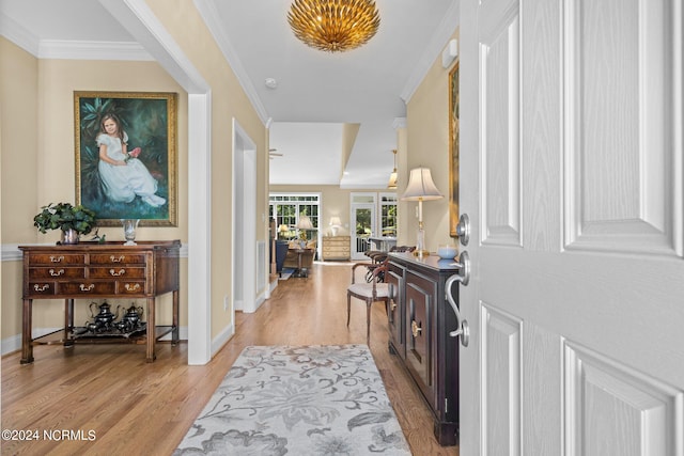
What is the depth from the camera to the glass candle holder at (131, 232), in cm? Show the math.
Edges: (130, 219), (130, 245)
Real size parallel to the image plane ≈ 20.8 cm
Size in the image = 245 - 219 = 26 px
Focal length ≈ 380 px
Depth = focal length * real size / size in the image = 380 * 20.8 / 26 = 304.0 cm
